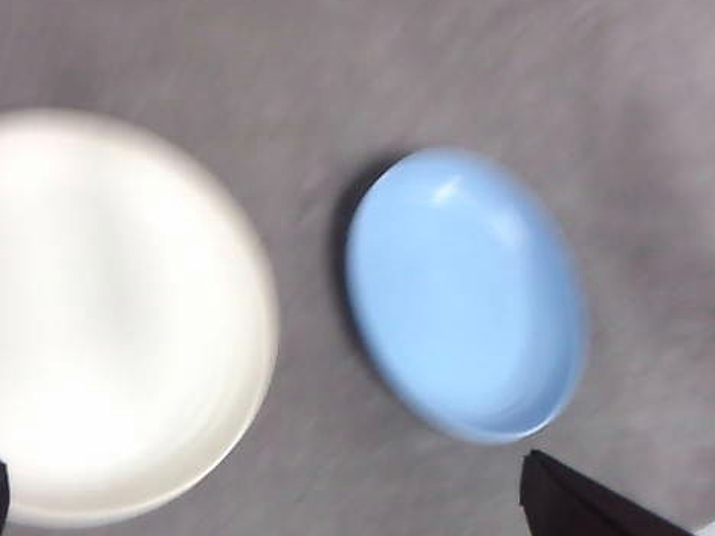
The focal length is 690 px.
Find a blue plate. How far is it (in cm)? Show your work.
Location: (465, 292)
Edges: (399, 162), (534, 431)
Size in the image = sqrt((534 - 399)^2 + (431 - 162)^2) = 301 px
Real size: about 20.0 cm
Depth = focal length * real size / size in the image = 690 * 20.0 / 301 = 45.8 cm
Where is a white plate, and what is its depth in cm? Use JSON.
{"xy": [58, 306], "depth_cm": 35.9}
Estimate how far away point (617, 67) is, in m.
0.687
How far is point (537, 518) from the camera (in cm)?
11.6
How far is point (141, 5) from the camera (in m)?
0.438
